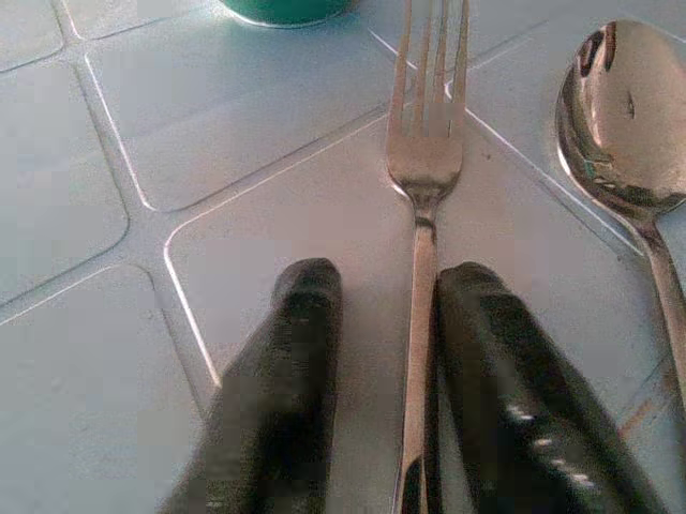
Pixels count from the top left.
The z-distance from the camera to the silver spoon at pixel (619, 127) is 11.6 centimetres.
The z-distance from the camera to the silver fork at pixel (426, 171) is 12.0 centimetres.
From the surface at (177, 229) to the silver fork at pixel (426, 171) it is 6.8 centimetres.
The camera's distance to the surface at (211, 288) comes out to 9.9 centimetres.
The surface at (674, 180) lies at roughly 11.1 centimetres from the camera.
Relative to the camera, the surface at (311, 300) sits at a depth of 8.9 centimetres.
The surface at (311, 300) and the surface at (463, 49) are 11.7 centimetres apart.
